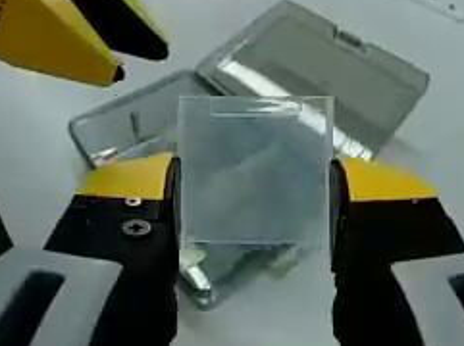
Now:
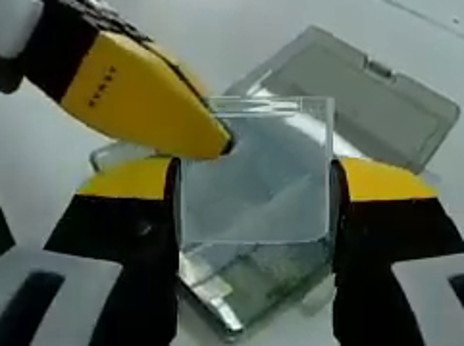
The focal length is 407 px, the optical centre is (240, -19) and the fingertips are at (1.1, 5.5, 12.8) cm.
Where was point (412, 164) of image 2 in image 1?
[382, 132]
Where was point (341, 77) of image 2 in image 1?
[313, 48]
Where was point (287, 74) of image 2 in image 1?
[261, 48]
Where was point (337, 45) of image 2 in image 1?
[308, 16]
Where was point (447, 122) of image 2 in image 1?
[417, 91]
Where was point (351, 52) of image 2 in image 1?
[321, 23]
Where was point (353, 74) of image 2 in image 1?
[324, 44]
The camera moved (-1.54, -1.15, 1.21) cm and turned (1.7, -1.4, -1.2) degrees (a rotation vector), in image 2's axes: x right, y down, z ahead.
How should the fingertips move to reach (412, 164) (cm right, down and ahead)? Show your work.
Match in image 1: (382, 132)
Lens distortion: too large to triangulate
Depth by eye ≈ 25.5 cm
Right of the camera ≈ 12.5 cm
Down from the camera ≈ 13.3 cm
Offset = (right, down, depth) - fingertips = (12.5, 13.3, 25.5) - (1.1, 5.5, 12.8) = (11.4, 7.8, 12.7) cm
Between the fingers? no
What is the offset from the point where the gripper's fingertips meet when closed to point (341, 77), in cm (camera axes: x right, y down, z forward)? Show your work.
Match in image 1: (313, 48)
Lens distortion: too large to triangulate
Depth by eye ≈ 33.4 cm
Right of the camera ≈ 8.7 cm
Down from the camera ≈ 8.3 cm
Offset = (right, down, depth) - fingertips = (8.7, 8.3, 33.4) - (1.1, 5.5, 12.8) = (7.6, 2.8, 20.6) cm
Between the fingers? no
